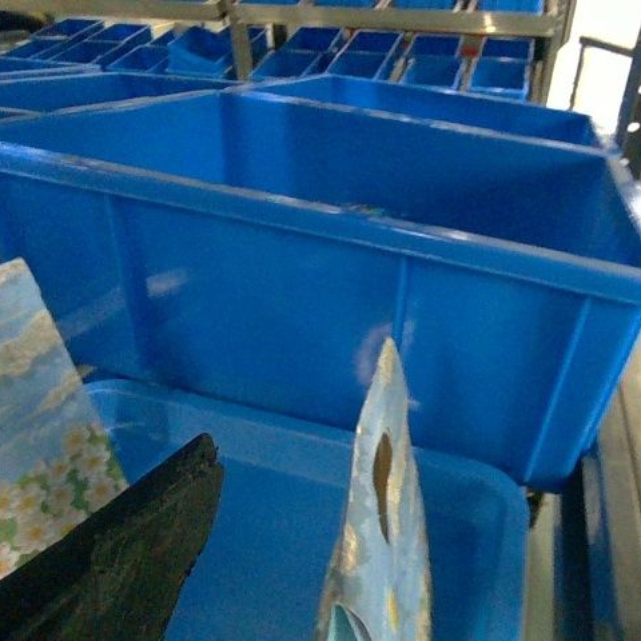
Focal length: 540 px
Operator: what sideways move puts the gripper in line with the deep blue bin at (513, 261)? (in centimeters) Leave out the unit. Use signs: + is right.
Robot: 5.0
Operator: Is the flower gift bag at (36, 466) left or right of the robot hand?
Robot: left
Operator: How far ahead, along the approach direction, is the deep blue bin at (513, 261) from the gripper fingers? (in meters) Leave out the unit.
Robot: 0.177
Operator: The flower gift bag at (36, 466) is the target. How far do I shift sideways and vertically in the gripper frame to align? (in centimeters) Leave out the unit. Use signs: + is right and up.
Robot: [-19.9, -13.4]
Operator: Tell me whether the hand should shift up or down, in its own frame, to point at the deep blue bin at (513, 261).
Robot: down
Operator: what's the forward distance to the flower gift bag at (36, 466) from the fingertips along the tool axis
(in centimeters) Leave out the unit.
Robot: 12.6
